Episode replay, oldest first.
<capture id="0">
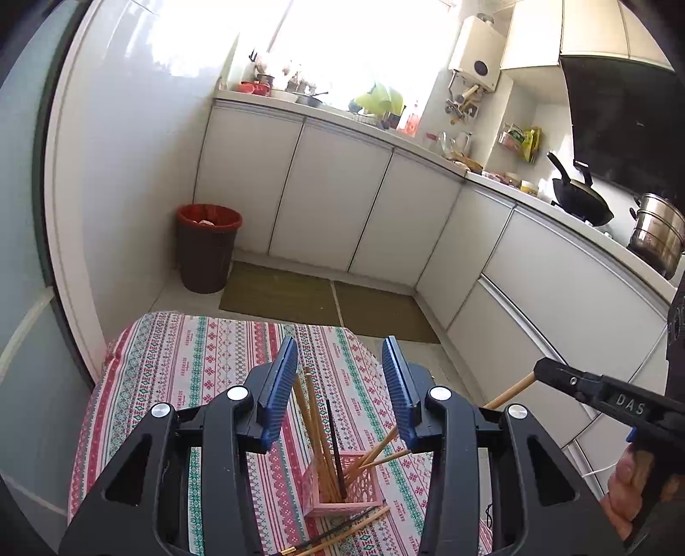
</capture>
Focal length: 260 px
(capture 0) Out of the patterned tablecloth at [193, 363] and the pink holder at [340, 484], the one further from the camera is the patterned tablecloth.
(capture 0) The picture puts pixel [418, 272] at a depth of 1424 mm.
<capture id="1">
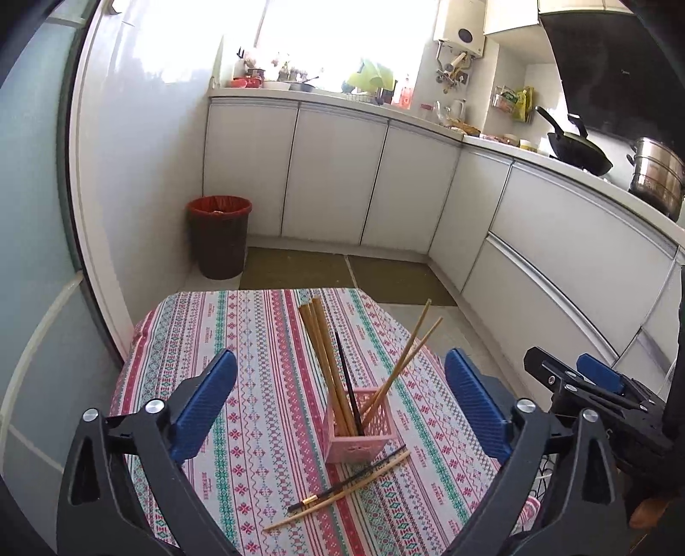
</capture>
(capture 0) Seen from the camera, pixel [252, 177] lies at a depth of 1024 mm.
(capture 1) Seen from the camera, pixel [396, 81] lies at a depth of 1332 mm.
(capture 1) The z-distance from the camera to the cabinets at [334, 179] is 1159 mm.
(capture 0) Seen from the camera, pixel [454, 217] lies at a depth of 1217 mm.
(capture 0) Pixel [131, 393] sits 298 mm from the camera.
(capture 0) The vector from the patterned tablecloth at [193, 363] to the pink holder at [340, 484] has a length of 324 mm.
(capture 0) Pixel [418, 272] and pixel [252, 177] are 988 mm apart.
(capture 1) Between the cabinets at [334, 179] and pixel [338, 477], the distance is 1137 mm.
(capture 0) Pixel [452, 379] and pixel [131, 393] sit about 1103 mm from each other.
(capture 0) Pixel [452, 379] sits 1001 mm from the camera.
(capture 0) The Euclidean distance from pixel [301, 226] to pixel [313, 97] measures 766 mm.
